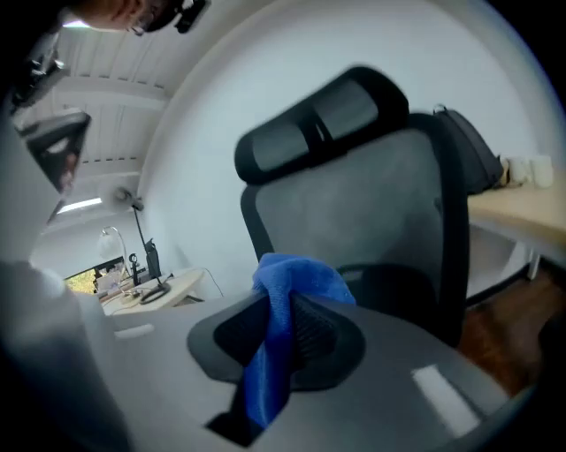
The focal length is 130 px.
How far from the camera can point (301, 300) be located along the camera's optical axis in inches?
3.41

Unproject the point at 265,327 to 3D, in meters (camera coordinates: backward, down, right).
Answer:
(-0.091, 0.083, -0.015)

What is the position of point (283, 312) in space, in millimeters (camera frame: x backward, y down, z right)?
(-94, 69, 0)

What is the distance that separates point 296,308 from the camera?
93 mm

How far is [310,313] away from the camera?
7.3 cm

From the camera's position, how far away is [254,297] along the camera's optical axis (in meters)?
0.09

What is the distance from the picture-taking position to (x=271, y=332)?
90 millimetres

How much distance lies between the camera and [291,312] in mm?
95

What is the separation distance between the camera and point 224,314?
0.06 metres

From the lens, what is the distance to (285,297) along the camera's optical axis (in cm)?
9.7

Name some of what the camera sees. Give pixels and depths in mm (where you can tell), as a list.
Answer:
- cloth (283, 309): 94 mm
- backpack (469, 160)
